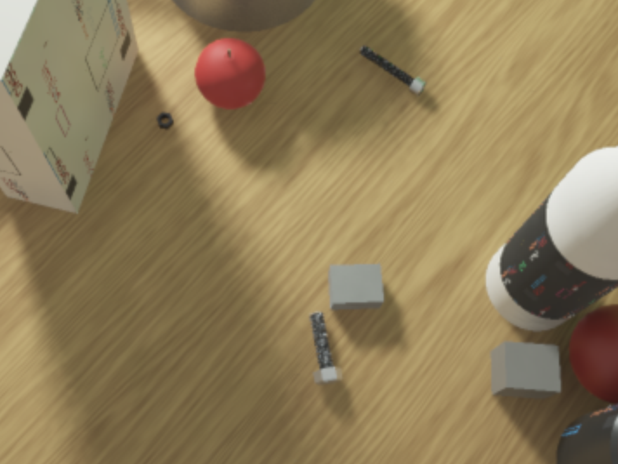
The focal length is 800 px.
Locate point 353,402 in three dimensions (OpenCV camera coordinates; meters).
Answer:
(0.034, 0.130, 0.628)

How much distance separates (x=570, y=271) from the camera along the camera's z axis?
20.66 inches

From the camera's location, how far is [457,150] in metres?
0.70

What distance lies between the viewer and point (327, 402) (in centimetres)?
62.6

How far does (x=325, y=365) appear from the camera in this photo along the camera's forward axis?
2.042ft

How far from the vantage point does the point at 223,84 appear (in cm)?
65.7

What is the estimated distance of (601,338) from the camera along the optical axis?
23.37 inches

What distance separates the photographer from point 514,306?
62.7 centimetres

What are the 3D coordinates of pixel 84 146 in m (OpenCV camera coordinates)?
(-0.180, -0.068, 0.635)

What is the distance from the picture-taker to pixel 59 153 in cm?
58.4

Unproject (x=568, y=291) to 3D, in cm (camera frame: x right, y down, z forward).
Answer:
(17.7, 4.0, 55.1)

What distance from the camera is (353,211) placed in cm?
67.9
